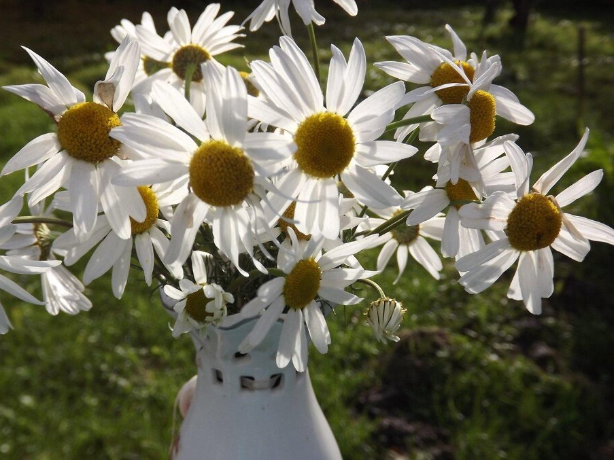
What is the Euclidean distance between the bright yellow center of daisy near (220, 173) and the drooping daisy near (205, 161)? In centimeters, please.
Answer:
0.5 cm
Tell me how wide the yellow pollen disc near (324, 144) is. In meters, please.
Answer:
0.016 m
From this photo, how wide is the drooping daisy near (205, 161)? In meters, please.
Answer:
0.051 m
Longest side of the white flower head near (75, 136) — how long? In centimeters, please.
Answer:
5.4 cm
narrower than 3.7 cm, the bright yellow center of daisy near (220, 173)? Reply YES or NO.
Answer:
YES
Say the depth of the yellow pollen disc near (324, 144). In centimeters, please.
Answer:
24.8 cm
